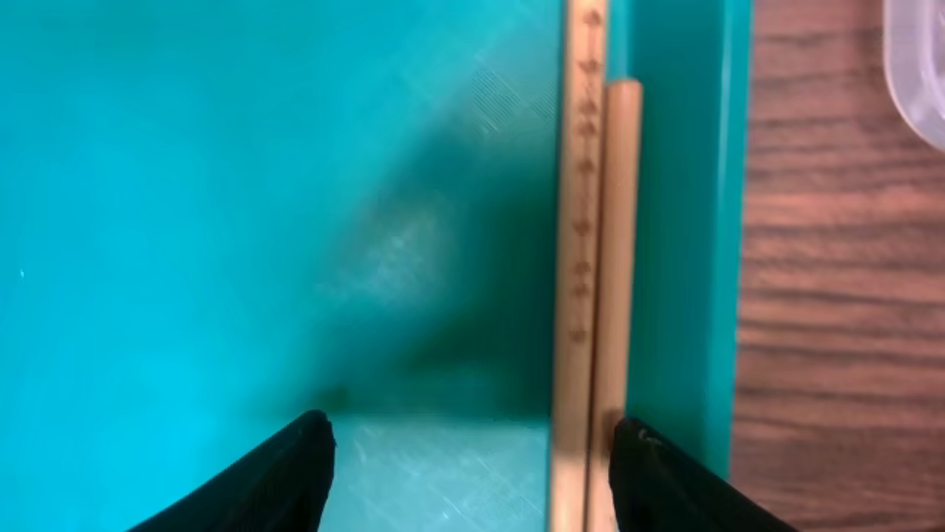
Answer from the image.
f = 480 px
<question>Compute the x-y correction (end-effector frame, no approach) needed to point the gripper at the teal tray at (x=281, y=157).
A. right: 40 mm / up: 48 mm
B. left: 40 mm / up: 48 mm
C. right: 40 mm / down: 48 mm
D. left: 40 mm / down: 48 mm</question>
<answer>B</answer>
